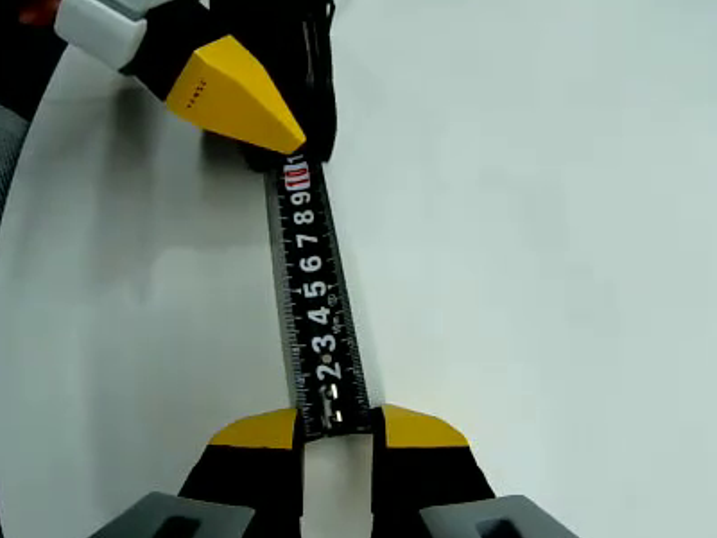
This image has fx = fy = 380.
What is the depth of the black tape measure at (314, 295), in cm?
13.2
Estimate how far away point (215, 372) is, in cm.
13.0
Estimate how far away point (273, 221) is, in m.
0.151
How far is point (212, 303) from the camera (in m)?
0.142
